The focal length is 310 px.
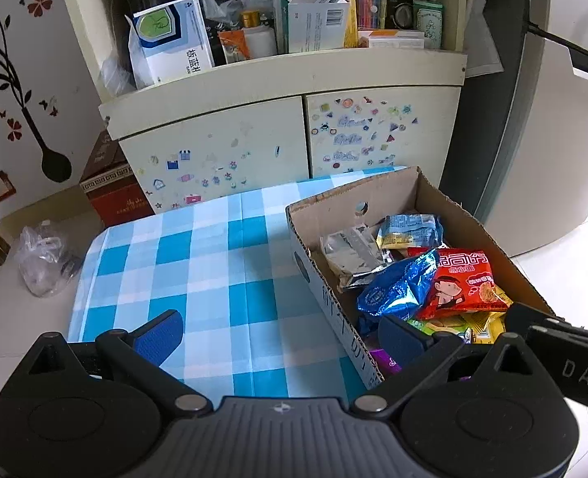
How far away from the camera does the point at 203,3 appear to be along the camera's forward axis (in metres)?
0.318

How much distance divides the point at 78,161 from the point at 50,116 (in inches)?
7.59

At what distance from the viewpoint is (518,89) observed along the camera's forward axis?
337 mm

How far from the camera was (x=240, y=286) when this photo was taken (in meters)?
0.357

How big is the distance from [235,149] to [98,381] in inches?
15.40

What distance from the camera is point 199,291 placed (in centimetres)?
35.8

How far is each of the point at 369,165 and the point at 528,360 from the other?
44.4 centimetres

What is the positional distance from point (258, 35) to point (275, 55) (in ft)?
0.121

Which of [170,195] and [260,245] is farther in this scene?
[170,195]

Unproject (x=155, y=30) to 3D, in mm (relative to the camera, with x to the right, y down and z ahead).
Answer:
(-168, -262, 286)

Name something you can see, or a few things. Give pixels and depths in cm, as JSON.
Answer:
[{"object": "cream cupboard", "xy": [282, 126], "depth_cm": 40.2}, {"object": "plastic bag", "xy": [45, 261], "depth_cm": 63.3}, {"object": "cardboard box", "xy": [344, 204], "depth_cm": 34.5}, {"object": "blue-checked table", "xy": [192, 257], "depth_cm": 39.4}, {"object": "red-brown carton", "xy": [114, 192], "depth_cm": 59.7}]

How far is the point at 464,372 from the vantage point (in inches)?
3.25

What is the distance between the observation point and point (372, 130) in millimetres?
431

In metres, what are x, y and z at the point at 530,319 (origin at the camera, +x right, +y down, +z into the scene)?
(0.123, 0.041, 0.119)

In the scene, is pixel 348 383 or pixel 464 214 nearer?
pixel 348 383

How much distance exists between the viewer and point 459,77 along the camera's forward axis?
37.7cm

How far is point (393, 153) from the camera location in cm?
47.1

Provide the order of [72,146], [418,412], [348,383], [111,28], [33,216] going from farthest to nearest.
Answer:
[33,216] → [72,146] → [111,28] → [348,383] → [418,412]
